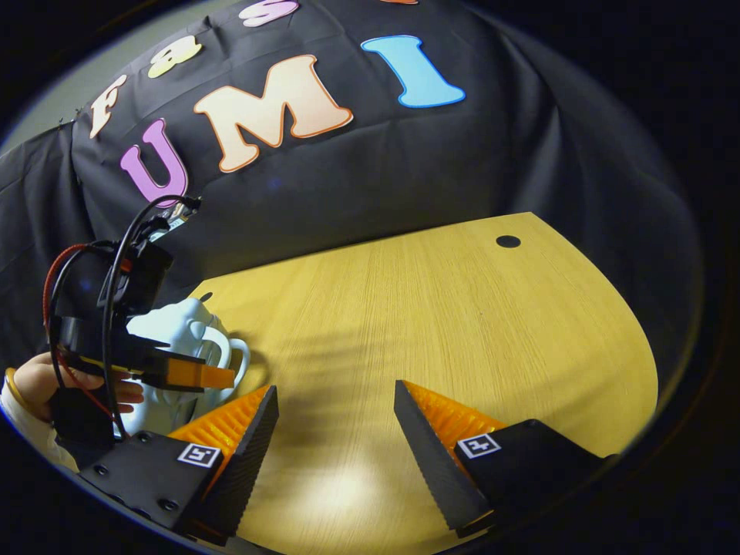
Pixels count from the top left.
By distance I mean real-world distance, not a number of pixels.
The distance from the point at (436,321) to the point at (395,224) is 0.364 m.
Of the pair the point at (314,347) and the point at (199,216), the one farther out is the point at (199,216).
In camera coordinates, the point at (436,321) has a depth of 0.381 m.
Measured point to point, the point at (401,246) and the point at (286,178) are 0.358 m apart.
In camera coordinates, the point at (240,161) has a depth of 0.530 m.
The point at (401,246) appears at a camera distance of 0.625 m.
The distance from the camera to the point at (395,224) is 0.655 m.
